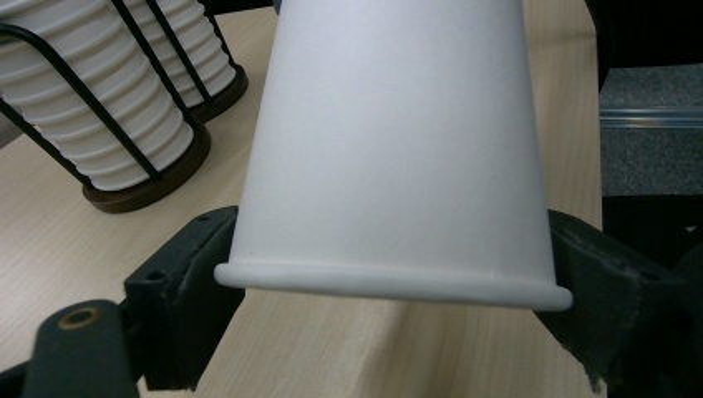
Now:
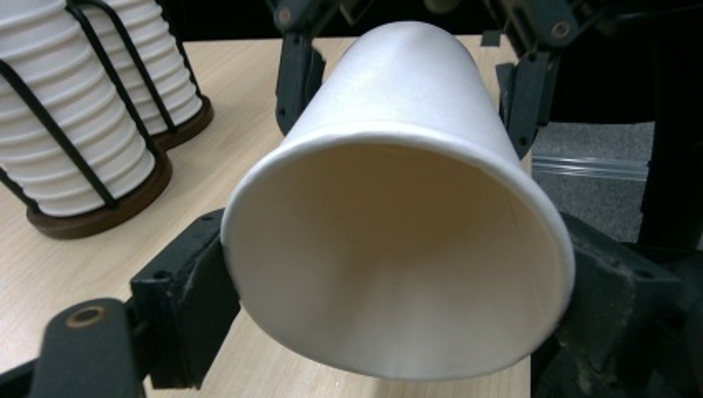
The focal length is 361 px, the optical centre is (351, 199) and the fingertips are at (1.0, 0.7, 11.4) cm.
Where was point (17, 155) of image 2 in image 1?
[65, 132]
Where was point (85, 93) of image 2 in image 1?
[119, 66]
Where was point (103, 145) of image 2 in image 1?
[142, 118]
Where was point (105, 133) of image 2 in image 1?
[142, 106]
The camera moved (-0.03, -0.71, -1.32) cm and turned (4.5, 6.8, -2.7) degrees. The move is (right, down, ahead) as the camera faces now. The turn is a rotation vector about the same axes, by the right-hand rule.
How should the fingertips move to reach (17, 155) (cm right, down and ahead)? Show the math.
Same point in image 1: (65, 132)
Lens distortion: small
With the camera's turn undone = (65, 132) rotated by (-4.5, -6.8, 2.7) degrees = (-4, 140)
Parallax in x = -4 - 17 = -21 px
Pixels from centre = -4 - 351 = -355 px
Depth = (focal length × move right - pixels from centre × move ahead) / parallax = (361 × (-0.03) - (-355) × (-1.32)) / (-21) = (-10.83 - 468.6) / (-21) = -479.43 / (-21) = 22.8 cm
Right of the camera ≈ -21.3 cm
Down from the camera ≈ -2.9 cm
From the fingertips = (right, down, depth) - fingertips = (-21.3, -2.9, 22.8) - (1.0, 0.7, 11.4) = (-22.3, -3.6, 11.4) cm
Between the fingers? no
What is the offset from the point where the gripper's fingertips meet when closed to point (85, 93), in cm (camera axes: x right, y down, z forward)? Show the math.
Same point in image 1: (119, 66)
Lens distortion: small
With the camera's turn undone = (119, 66) rotated by (-4.5, -6.8, 2.7) degrees = (68, 75)
Parallax in y = 75 - 93 = -18 px
Pixels from centre = 75 - 199 = -124 px
Depth = (focal length × move down - pixels from centre × move ahead) / parallax = (361 × (-0.71) - (-124) × (-1.32)) / (-18) = (-256.31 - 163.68) / (-18) = -419.99 / (-18) = 23.3 cm
Right of the camera ≈ -17.4 cm
Down from the camera ≈ -6.9 cm
From the fingertips = (right, down, depth) - fingertips = (-17.4, -6.9, 23.3) - (1.0, 0.7, 11.4) = (-18.4, -7.6, 11.9) cm
Between the fingers? no
